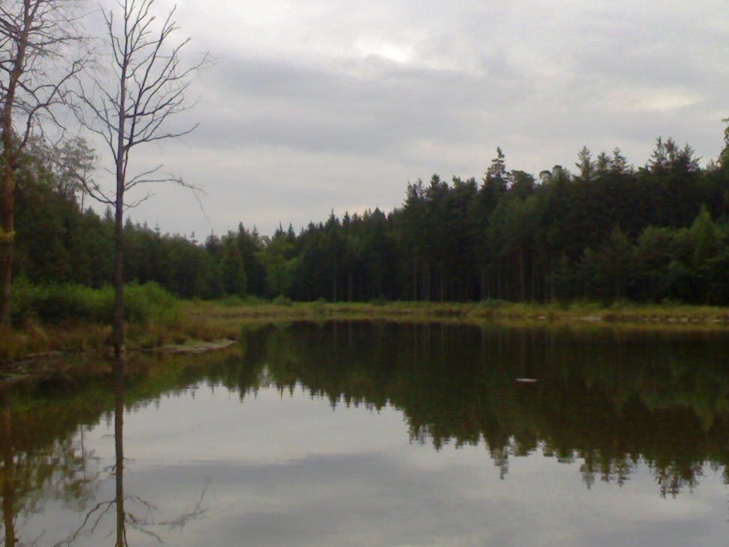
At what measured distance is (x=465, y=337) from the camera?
40641 millimetres

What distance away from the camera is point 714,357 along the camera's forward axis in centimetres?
2702

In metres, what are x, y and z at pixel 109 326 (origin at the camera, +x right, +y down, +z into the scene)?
(-8.78, 1.83, 30.39)

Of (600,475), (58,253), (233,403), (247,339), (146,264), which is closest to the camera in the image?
(600,475)

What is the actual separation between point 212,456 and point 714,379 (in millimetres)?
12797

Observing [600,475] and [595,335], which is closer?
[600,475]

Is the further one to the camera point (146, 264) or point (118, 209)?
point (146, 264)

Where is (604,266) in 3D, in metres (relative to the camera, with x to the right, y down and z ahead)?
(18.03, -0.48, 70.01)

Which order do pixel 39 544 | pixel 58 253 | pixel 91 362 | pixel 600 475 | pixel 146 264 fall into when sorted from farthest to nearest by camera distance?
pixel 146 264
pixel 58 253
pixel 91 362
pixel 600 475
pixel 39 544

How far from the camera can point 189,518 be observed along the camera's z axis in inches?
313

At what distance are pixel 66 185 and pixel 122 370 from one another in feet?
51.0

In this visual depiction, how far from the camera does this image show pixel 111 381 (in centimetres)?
2025

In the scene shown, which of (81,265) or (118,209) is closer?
(118,209)

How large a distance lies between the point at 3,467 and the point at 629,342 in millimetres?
30167

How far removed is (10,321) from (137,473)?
17.0 metres

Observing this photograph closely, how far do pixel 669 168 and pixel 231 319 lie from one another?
4315 centimetres

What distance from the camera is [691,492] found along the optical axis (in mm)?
8968

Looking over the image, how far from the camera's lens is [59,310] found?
29420mm

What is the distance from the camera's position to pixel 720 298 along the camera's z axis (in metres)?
66.8

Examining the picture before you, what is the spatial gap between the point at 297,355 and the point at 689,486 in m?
21.7

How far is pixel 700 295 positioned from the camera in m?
69.3

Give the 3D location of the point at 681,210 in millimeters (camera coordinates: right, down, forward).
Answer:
(27149, -5370, 80417)

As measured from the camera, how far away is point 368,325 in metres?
59.7
